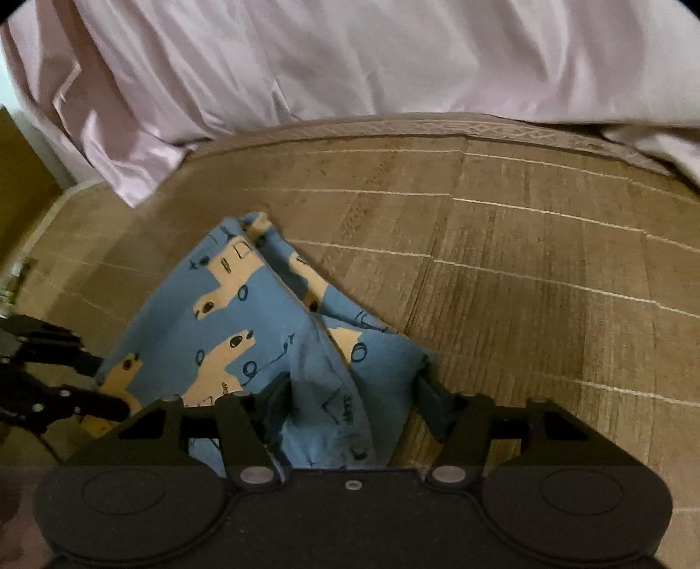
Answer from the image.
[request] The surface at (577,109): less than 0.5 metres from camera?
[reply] yes
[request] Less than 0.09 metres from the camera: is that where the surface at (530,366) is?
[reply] no
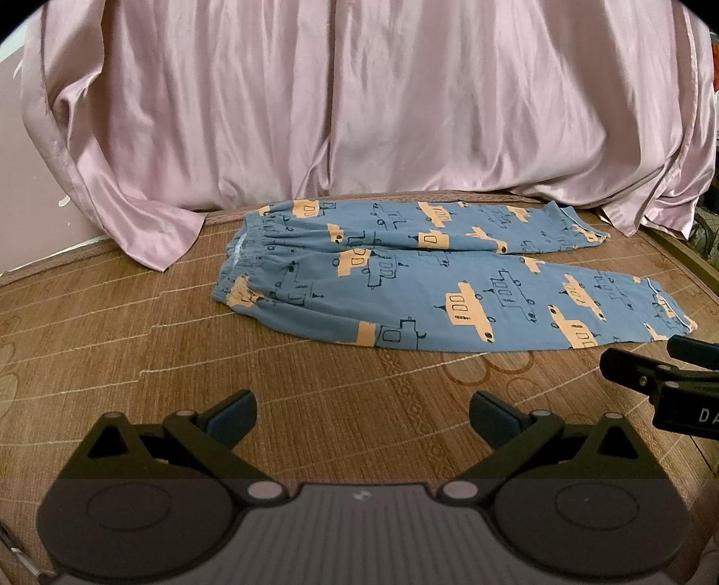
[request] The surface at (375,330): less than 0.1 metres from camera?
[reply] no
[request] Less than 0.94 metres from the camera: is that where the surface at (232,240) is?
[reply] yes
